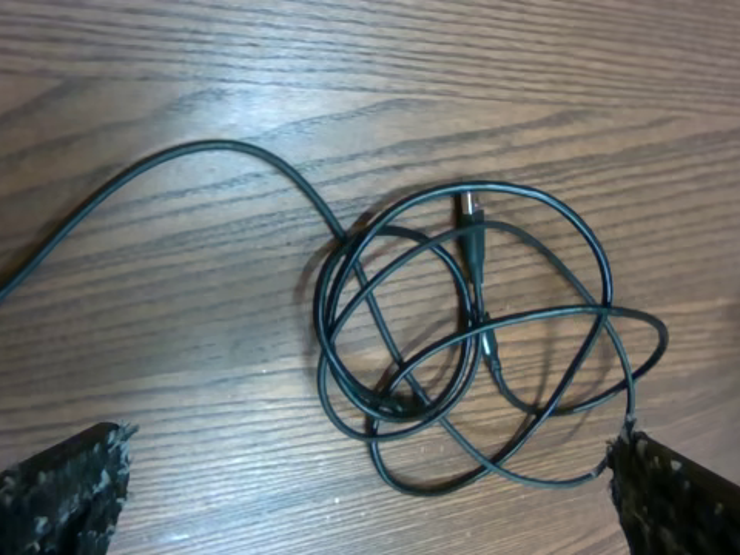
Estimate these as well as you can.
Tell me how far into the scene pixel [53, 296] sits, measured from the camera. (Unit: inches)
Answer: ~7.7 inches
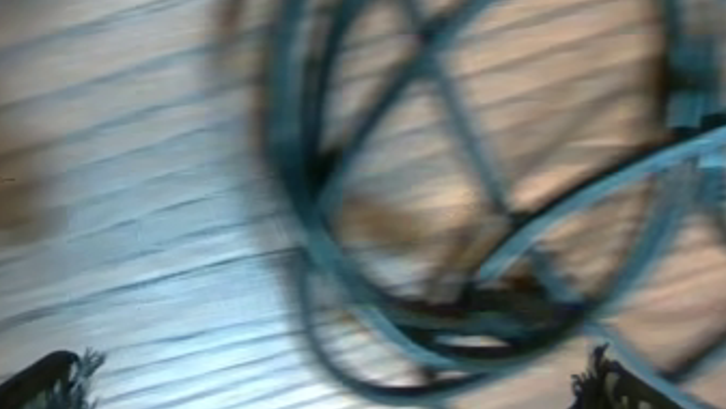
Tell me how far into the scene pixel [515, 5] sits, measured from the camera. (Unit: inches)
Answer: ~4.7 inches
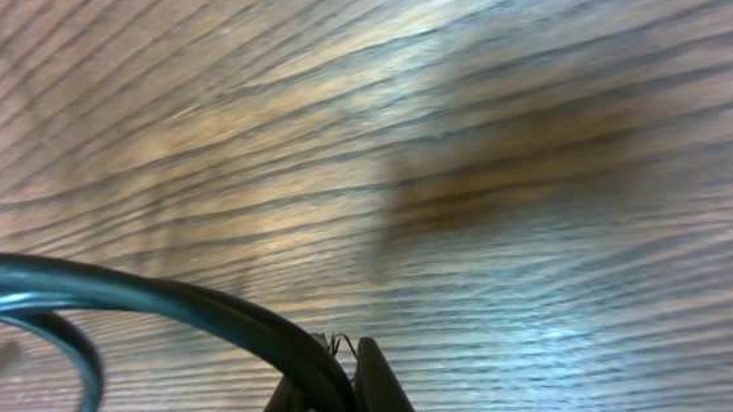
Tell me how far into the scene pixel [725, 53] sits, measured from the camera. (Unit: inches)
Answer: ~3.5 inches
